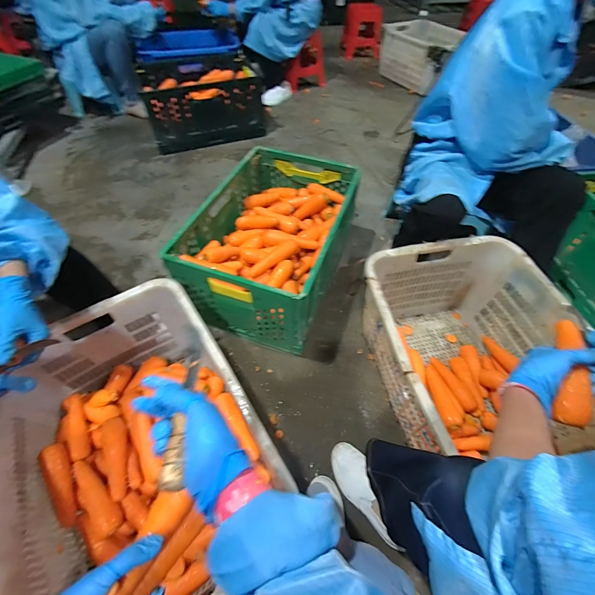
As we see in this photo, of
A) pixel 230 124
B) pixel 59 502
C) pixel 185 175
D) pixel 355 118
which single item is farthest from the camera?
pixel 355 118

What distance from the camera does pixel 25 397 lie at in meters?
0.69

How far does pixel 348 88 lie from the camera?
7.294ft

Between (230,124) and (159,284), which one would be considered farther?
(230,124)

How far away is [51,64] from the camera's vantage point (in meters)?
1.85

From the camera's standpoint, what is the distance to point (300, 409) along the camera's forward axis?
2.800 feet

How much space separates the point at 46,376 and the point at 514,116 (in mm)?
1301

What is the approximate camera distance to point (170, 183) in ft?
5.04

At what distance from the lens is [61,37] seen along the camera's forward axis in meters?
1.76

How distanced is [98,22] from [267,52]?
0.93 meters

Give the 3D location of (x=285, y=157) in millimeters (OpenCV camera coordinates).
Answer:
(-44, -510, 1111)

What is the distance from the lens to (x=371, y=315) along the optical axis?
0.86 metres

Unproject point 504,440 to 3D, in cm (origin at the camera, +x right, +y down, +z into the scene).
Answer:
(24.5, 16.9, 36.0)

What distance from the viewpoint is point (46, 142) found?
1847 millimetres

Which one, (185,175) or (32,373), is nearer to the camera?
(32,373)

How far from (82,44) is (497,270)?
2.32 meters

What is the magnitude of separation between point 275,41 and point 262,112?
554 millimetres

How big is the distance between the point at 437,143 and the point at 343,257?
0.47m

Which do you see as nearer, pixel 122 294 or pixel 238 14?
pixel 122 294

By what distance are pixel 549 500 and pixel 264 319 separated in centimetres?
67.6

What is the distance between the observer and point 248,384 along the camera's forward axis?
35.16 inches

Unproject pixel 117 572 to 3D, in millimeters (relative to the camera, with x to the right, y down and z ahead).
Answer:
(-193, 295, 326)

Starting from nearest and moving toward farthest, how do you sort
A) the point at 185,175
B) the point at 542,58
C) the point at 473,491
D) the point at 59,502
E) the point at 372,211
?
the point at 473,491, the point at 59,502, the point at 542,58, the point at 372,211, the point at 185,175
